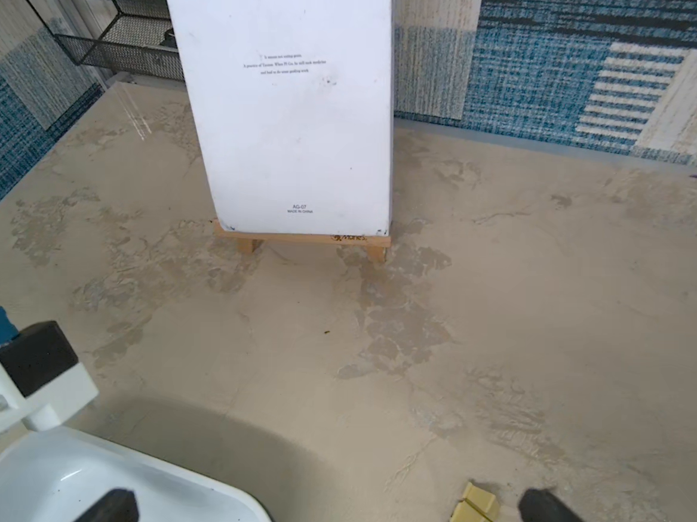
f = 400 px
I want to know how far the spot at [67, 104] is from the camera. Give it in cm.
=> I'd say 71 cm.
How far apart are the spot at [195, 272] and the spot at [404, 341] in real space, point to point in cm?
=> approx 26 cm
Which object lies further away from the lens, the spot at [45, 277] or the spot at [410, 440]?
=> The spot at [45, 277] is the more distant one.
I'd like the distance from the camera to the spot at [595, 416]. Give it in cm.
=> The spot at [595, 416] sits about 35 cm away.
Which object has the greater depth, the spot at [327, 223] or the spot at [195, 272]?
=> The spot at [195, 272] is the farther one.
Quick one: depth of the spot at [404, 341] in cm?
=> Somewhere near 41 cm.
